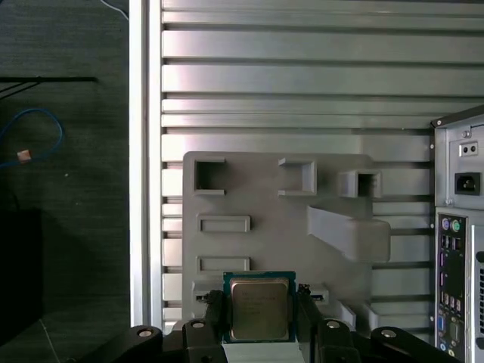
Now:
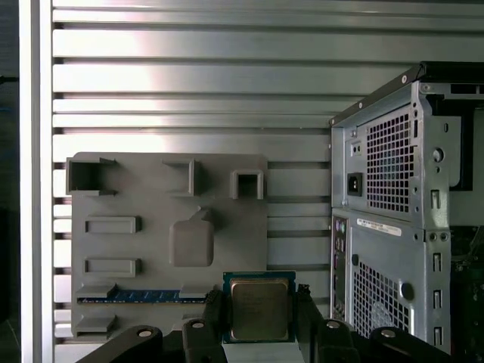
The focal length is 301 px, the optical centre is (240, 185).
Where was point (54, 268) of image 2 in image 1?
[162, 266]
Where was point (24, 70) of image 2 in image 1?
[134, 71]
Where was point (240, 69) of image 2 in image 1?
[345, 71]
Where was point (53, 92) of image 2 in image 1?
[162, 92]
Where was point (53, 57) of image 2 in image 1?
[162, 57]
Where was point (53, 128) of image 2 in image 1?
[161, 127]
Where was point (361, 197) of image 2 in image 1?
[477, 196]
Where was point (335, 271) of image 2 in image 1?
[441, 269]
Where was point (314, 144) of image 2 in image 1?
[415, 145]
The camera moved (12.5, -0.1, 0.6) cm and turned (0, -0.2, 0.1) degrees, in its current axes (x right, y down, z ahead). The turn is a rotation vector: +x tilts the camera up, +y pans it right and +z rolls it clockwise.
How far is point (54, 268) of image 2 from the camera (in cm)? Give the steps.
Same point in image 1: (162, 266)
Lens distortion: small
Corrected for the turn = (162, 266) rotated by (0, 0.2, -0.1) degrees = (163, 266)
Shift in x = 163 - 54 = 109 px
Pixels from centre = 163 - 240 = -77 px
Depth = (focal length · move right - pixels from centre · move ahead) / shift = (301 · 12.5 - (-77) · 0.6) / 109 = (3762.5 - (-46.2)) / 109 = 3808.7 / 109 = 34.9 cm
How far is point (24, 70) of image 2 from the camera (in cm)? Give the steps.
Same point in image 1: (134, 71)
Lens distortion: small
Corrected for the turn = (134, 71) rotated by (0, 0.2, -0.1) degrees = (135, 71)
Shift in x = 135 - 24 = 111 px
Pixels from centre = 135 - 240 = -105 px
Depth = (focal length · move right - pixels from centre · move ahead) / shift = (301 · 12.5 - (-105) · 0.6) / 111 = (3762.5 - (-63)) / 111 = 3825.5 / 111 = 34.5 cm
